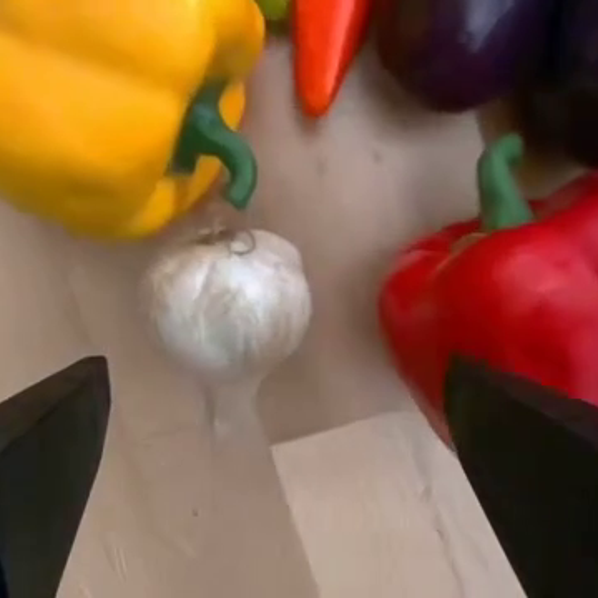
Which way would a fan aimed from the pale garlic bulb at the glossy red pepper @ (590, 293) push the air, left or right as seen by the camera? right
If the yellow pepper @ (73, 97) were stacked directly on top of the pale garlic bulb, which way would the yellow pepper @ (73, 97) have to shift sideways in the image: left or right? right
A vertical line sweeps across the photo from left to right. Which does it reach last, the glossy red pepper @ (590, 293) or the yellow pepper @ (73, 97)? the glossy red pepper
